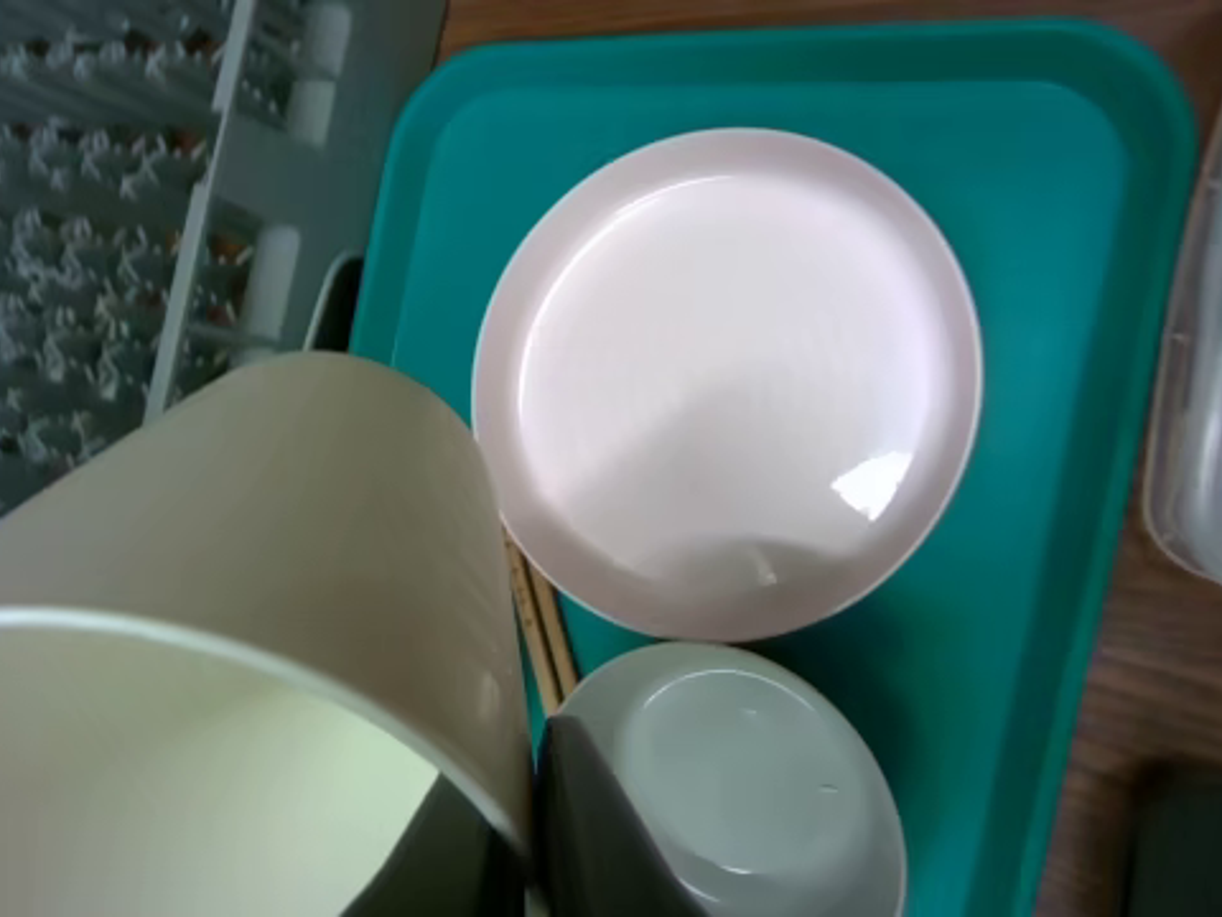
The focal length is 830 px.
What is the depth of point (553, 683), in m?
0.334
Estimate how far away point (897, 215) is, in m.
0.269
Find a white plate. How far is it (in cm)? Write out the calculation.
Location: (726, 347)
Edges: (650, 145), (808, 621)
Size in the image = sqrt((808 - 650)^2 + (621 - 145)^2) = 502 px
Real size: about 18.5 cm
Depth = focal length * real size / size in the image = 830 * 18.5 / 502 = 30.6 cm
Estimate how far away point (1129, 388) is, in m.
0.246
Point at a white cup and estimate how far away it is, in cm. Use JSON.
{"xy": [138, 722], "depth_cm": 11.3}
